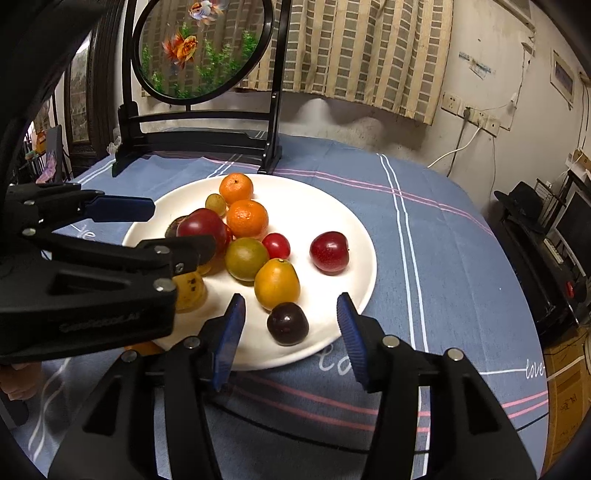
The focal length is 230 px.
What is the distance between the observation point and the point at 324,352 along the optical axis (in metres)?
0.163

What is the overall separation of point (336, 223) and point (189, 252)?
188mm

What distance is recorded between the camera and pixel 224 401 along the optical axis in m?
0.125

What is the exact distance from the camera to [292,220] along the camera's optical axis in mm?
274

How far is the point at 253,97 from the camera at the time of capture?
880 millimetres

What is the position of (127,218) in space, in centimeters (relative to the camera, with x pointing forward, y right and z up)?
(13.1, -11.9, 1.6)

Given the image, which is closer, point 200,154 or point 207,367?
point 207,367

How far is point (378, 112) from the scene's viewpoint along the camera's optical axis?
0.808 meters

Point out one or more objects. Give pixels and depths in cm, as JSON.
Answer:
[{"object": "dark plum", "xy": [287, 324], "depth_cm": 14.5}]

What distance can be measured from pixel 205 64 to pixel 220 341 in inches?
16.58

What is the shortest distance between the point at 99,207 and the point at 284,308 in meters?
0.144

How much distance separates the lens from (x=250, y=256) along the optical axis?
0.185 meters

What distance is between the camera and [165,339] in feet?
0.428

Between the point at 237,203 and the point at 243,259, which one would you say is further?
the point at 237,203

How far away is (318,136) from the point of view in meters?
0.953

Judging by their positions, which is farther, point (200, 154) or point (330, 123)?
point (330, 123)

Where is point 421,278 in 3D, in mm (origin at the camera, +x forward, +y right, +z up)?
(219, 141, -41)

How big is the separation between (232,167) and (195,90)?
17.0 centimetres
